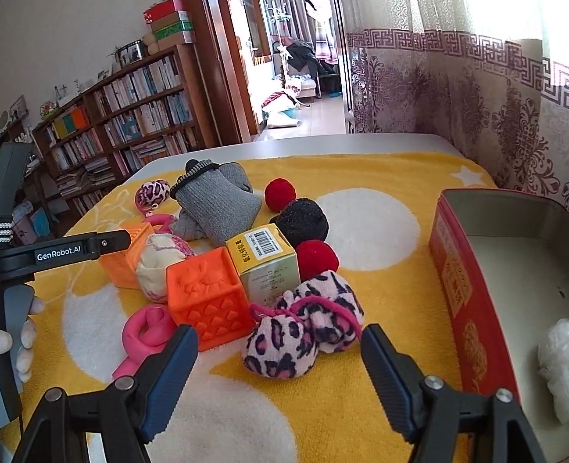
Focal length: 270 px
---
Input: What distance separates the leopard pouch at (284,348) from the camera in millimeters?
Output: 145
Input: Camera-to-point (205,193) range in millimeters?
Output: 273
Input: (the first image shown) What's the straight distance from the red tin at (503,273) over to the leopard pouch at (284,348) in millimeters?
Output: 219
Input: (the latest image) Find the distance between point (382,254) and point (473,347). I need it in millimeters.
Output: 133
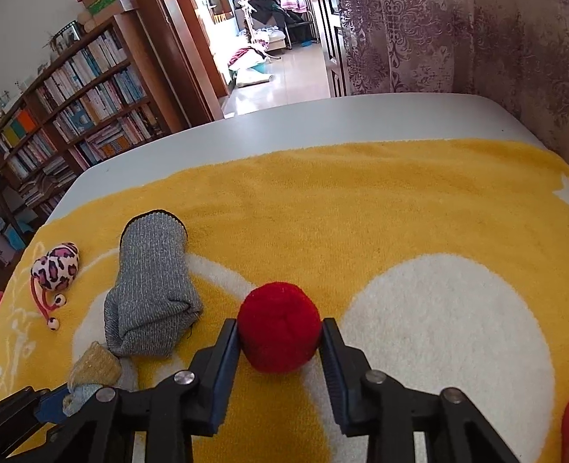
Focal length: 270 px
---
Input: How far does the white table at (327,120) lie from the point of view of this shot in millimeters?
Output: 299
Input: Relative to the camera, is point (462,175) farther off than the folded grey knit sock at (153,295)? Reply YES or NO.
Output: YES
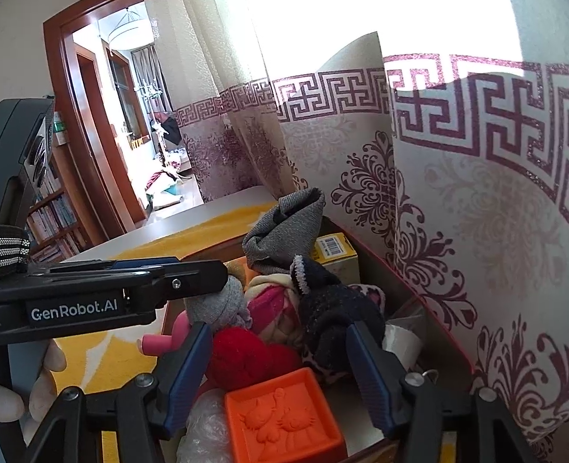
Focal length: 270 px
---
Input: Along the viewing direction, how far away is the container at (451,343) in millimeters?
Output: 122
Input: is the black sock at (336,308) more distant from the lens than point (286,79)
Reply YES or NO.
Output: NO
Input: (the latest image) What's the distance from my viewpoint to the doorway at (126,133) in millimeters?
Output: 2777
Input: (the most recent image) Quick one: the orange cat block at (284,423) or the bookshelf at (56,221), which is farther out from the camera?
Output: bookshelf
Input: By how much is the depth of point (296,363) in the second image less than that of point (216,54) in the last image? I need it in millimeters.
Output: 326
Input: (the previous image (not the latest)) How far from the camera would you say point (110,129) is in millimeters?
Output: 1268
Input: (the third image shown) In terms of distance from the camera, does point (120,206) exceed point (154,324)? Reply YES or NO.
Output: YES
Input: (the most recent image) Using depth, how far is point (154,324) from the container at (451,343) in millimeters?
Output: 300
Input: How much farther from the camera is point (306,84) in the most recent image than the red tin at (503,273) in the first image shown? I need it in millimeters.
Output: 57
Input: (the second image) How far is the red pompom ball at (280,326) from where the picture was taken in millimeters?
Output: 103
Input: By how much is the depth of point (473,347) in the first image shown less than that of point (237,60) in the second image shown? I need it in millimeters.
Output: 2385
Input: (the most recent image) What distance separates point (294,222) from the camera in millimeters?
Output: 219
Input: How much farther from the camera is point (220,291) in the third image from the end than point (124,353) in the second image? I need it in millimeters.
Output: 58
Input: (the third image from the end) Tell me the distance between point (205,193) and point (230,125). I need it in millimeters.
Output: 1601
